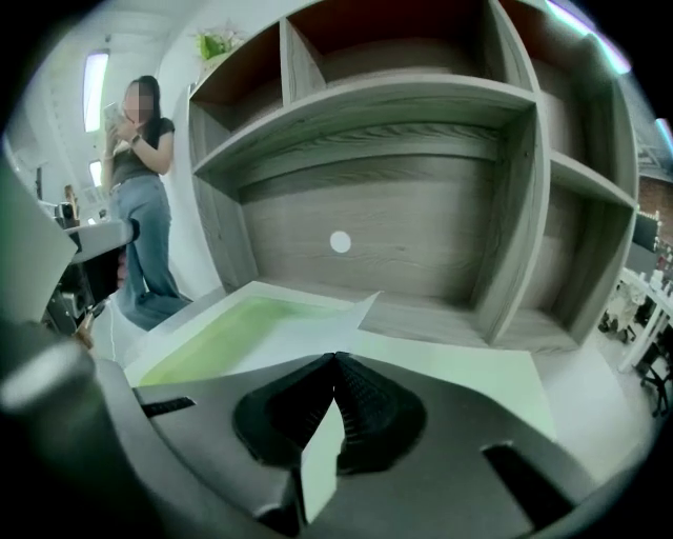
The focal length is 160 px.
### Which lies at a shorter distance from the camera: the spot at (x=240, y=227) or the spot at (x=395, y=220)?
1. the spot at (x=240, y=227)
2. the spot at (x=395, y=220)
2

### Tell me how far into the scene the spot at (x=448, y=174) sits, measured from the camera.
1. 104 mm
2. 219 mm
2

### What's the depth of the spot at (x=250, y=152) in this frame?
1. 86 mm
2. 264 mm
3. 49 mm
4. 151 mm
2

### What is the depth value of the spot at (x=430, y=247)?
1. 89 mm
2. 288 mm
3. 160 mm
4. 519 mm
2

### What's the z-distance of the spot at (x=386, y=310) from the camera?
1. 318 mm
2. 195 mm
1

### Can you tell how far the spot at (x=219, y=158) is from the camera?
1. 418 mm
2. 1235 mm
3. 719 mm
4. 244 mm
4

